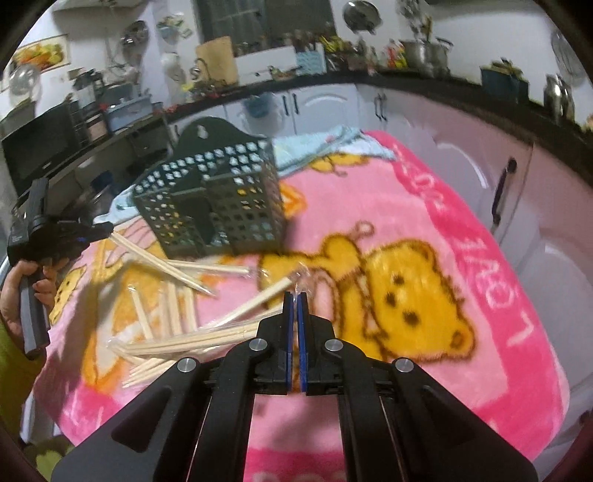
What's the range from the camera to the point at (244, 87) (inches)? It's 58.3 in away.
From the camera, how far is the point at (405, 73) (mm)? It's roughly 648 mm from the lens.
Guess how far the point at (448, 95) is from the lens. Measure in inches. Maybe 12.5 in.
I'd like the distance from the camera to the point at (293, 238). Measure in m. It's about 0.281 m away.
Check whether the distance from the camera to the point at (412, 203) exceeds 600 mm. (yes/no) No.
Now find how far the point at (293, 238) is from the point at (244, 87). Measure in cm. About 177.0 cm.
